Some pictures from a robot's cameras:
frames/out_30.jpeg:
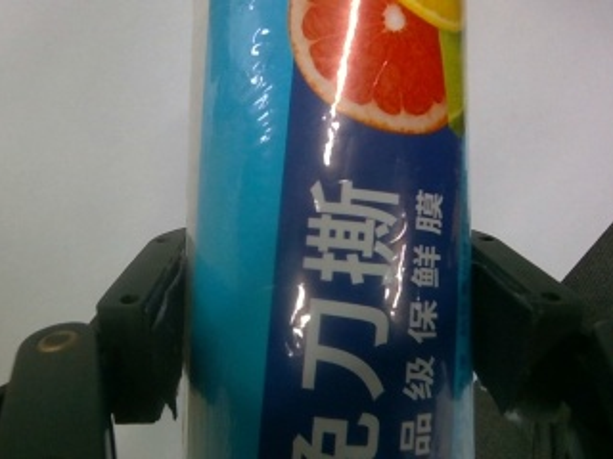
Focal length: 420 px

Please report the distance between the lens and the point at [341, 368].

6.5cm

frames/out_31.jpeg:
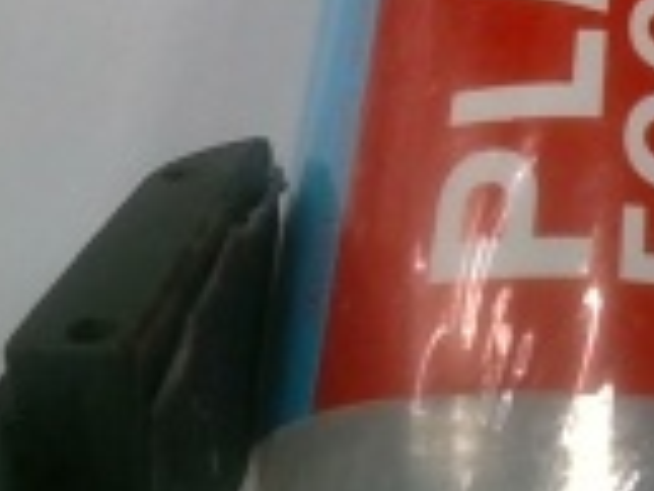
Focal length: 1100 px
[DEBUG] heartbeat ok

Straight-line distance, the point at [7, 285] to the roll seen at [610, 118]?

9.3cm

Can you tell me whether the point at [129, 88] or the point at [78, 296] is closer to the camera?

the point at [78, 296]

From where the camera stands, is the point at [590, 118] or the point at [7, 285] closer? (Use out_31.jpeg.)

the point at [590, 118]

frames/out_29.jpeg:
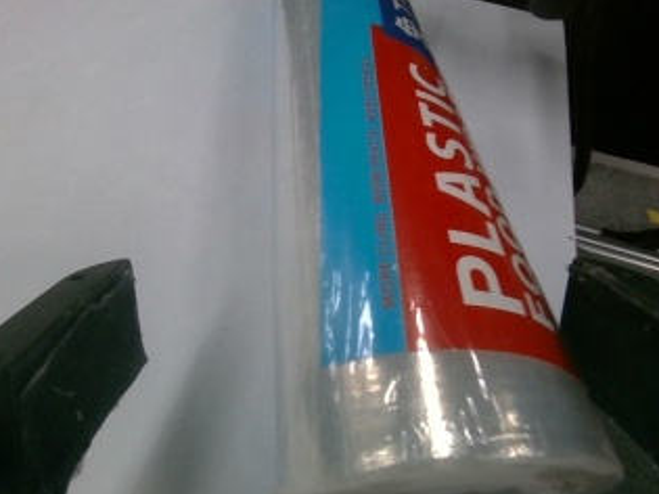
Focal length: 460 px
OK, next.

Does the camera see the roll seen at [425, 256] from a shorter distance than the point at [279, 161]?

yes

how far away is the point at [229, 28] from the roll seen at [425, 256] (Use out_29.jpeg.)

22.1cm

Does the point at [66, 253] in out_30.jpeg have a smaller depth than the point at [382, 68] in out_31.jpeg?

no

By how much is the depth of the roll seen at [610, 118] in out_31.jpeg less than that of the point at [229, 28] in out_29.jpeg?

18.0cm

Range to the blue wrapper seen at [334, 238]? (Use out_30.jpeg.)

6.6cm

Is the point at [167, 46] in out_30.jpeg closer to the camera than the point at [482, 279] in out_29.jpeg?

no

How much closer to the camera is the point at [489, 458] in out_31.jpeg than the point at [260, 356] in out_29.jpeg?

6.3cm

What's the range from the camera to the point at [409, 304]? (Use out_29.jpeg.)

8.1cm

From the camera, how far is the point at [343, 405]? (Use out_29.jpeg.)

7.4cm

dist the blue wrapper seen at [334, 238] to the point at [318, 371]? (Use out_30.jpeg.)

2.1cm

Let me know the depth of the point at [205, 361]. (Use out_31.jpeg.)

7.9cm

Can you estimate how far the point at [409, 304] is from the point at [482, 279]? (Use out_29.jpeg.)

1.5cm

